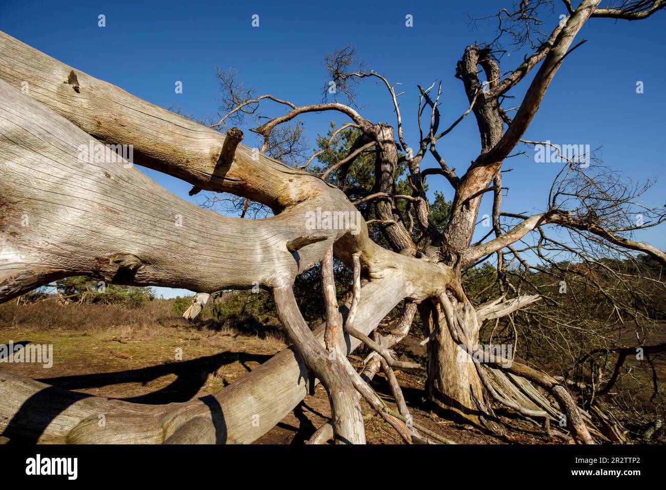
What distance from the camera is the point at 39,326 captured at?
30.2 feet

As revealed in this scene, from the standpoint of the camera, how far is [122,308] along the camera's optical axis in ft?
40.9

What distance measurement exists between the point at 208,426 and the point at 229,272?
1130 mm

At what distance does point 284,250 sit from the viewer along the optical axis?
315 centimetres

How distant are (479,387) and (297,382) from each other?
4.31 m

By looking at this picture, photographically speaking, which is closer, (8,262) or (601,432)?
(8,262)

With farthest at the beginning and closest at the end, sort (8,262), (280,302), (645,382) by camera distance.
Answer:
(645,382), (280,302), (8,262)

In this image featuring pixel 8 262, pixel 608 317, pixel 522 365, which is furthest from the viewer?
pixel 608 317

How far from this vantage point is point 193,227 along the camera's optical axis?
2.50m

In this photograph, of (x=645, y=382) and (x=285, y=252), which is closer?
(x=285, y=252)

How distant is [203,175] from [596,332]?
7.28 meters

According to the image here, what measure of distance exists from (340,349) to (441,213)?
8470mm

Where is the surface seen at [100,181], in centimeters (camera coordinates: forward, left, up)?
(202, 132, 36)

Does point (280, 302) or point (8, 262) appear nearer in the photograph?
point (8, 262)

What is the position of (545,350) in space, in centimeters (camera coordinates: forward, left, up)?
(771, -458, -228)

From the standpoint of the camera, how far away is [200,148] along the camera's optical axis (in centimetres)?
291

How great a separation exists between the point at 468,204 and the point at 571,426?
375 centimetres

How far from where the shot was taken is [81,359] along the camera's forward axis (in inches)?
265

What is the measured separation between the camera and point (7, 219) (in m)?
1.81

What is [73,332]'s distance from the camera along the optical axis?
358 inches

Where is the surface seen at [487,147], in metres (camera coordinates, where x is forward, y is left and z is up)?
(7.10, -3.07, 1.93)

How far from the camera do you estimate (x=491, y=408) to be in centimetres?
607

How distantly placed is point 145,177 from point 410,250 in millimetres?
4942
